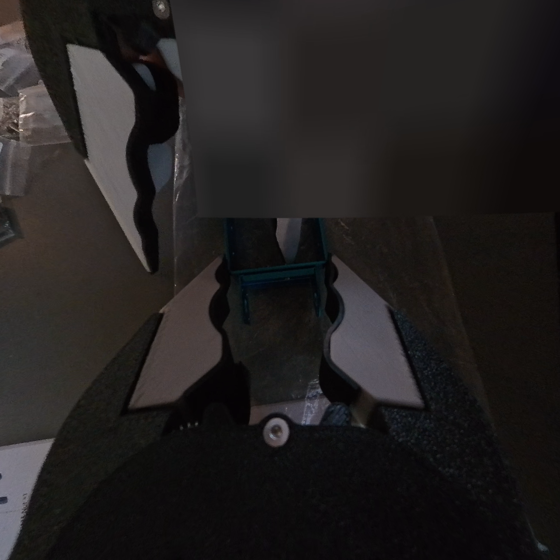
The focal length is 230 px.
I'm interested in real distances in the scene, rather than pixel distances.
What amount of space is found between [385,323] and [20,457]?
206 mm

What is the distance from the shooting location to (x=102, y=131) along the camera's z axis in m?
0.103

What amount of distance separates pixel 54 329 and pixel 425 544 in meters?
0.199

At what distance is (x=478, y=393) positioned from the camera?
0.446 ft

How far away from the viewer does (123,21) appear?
8.7 cm

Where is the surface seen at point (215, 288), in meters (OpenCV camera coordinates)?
(-0.028, 0.004, 0.102)

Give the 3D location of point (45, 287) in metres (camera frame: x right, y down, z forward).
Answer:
(-0.154, 0.005, 0.154)

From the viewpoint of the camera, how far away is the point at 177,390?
6.4 centimetres

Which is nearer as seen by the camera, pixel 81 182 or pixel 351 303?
pixel 351 303

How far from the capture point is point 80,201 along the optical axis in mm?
168

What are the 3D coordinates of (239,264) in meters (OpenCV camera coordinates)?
(-0.027, -0.010, 0.156)

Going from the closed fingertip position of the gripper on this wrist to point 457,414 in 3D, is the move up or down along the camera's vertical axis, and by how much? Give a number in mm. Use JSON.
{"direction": "down", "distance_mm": 48}

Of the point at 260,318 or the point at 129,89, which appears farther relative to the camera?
the point at 260,318

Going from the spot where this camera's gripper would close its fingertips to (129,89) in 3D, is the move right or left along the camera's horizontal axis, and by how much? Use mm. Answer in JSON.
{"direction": "left", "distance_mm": 61}

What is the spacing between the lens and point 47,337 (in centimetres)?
14.7

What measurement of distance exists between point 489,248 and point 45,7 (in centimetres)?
24.7

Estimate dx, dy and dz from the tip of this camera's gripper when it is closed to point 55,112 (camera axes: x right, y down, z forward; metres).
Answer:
(-0.173, -0.115, 0.029)

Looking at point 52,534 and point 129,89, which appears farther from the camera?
point 129,89

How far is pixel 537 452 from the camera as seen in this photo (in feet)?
0.421

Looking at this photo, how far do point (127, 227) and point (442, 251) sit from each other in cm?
19.2

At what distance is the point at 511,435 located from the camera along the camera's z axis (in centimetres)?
13.1

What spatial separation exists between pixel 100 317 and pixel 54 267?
0.163ft

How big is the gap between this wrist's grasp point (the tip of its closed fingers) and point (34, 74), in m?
0.256

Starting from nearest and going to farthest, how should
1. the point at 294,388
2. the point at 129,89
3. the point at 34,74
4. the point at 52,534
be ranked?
1. the point at 52,534
2. the point at 129,89
3. the point at 294,388
4. the point at 34,74

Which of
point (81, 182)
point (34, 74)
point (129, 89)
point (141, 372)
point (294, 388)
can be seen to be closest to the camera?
point (141, 372)

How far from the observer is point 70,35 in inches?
3.44

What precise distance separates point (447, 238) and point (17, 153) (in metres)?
0.314
